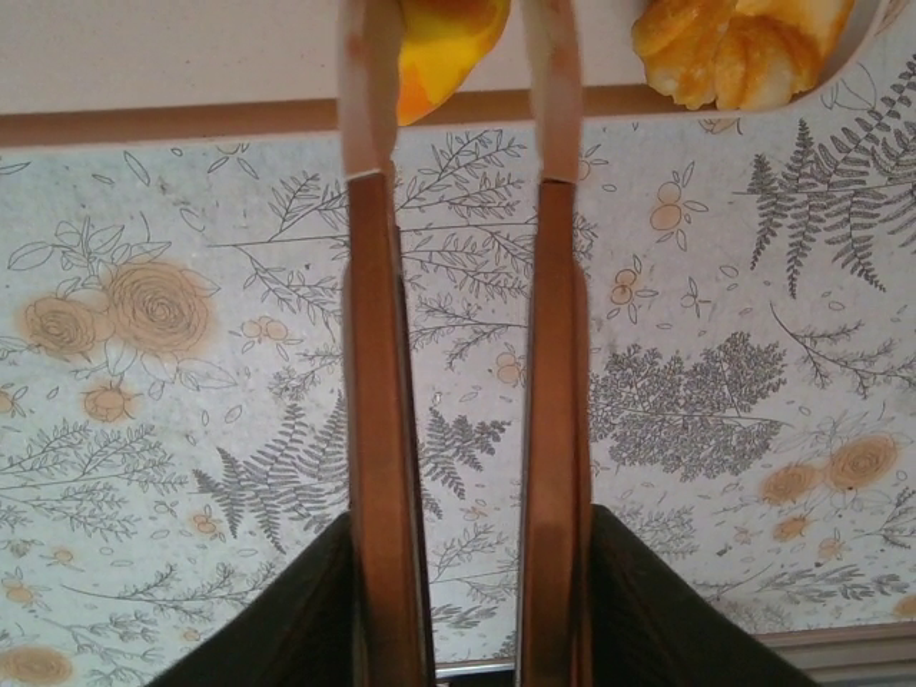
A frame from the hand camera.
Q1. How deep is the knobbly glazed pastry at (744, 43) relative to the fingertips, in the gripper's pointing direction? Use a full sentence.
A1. Counting only the direction the gripper points, the knobbly glazed pastry at (744, 43) is ahead of the jaw tips by 12.7 centimetres.

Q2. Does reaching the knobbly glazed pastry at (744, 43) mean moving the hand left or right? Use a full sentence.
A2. The lateral correction needed for the knobbly glazed pastry at (744, 43) is to the right.

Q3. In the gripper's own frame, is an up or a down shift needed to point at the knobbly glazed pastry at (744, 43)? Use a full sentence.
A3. For pointing at the knobbly glazed pastry at (744, 43), the required vertical shift in gripper coordinates is up.

